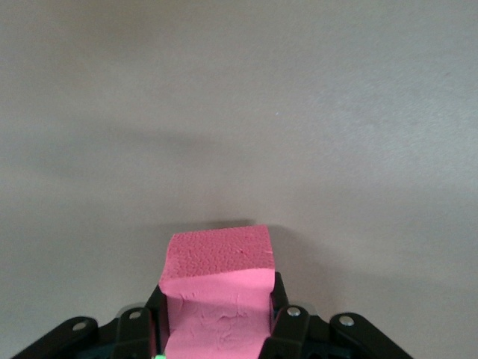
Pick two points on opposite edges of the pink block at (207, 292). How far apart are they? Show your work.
Actual span ≈ 4.9 cm
Edge pixels: (163, 292), (270, 292)
Span in the image = 270 − 163 = 107 px
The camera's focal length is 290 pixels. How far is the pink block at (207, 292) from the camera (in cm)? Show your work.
Depth = focal length × actual span ÷ span in the image = 290 × 4.9 ÷ 107 = 13.3 cm
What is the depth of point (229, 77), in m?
0.190
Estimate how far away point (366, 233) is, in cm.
20.0
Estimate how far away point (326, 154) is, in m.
0.193
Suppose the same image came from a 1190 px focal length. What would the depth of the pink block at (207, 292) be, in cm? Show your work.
Depth = focal length × actual span ÷ span in the image = 1190 × 4.9 ÷ 107 = 54.5 cm
